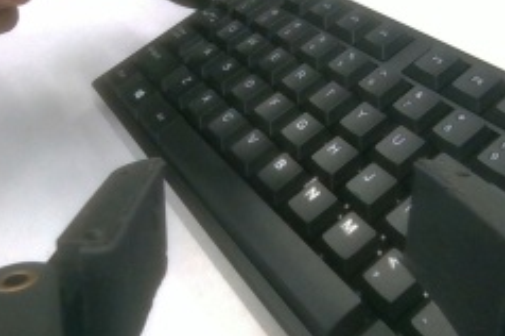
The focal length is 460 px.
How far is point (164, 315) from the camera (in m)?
0.173
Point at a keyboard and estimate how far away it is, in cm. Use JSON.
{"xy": [291, 96], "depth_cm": 20.2}
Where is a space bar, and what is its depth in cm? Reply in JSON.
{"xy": [319, 296], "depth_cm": 14.3}
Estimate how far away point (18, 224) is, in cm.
22.2
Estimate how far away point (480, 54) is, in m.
0.214
